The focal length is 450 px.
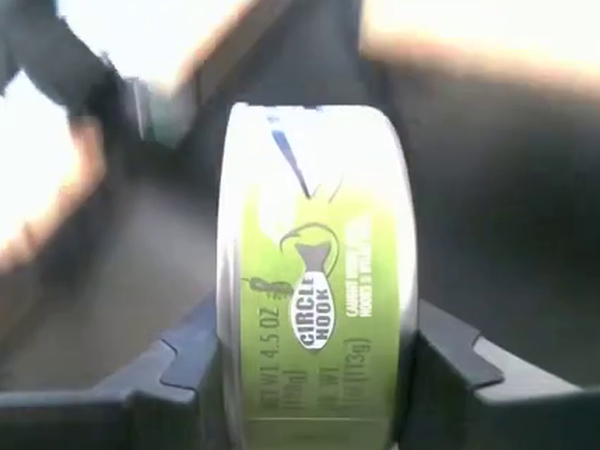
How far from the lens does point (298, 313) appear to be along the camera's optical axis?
73mm

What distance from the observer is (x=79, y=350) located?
41.9 centimetres

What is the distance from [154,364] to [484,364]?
1.89 inches

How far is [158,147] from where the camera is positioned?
1.689 ft

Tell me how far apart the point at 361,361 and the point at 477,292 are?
26.2cm

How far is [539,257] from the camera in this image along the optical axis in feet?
1.010

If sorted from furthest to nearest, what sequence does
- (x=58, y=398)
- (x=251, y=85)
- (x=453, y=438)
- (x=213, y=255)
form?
(x=251, y=85), (x=213, y=255), (x=453, y=438), (x=58, y=398)

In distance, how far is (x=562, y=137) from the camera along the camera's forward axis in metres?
0.341

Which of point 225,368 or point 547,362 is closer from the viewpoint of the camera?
point 225,368

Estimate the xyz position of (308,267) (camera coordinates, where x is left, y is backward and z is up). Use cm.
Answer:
(-0.1, -7.4, -0.7)

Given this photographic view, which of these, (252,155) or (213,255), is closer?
(252,155)

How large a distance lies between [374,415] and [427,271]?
265 millimetres

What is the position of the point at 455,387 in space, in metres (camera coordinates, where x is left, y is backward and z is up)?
(-0.022, -0.067, -0.023)

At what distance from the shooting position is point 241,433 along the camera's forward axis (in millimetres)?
78

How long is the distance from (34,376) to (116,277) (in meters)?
0.124

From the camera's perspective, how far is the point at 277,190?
0.254 ft

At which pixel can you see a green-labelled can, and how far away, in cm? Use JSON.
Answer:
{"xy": [318, 278], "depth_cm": 7.4}

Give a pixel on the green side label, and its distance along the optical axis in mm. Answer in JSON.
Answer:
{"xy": [318, 319], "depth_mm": 73}

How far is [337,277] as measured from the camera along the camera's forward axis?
74 mm
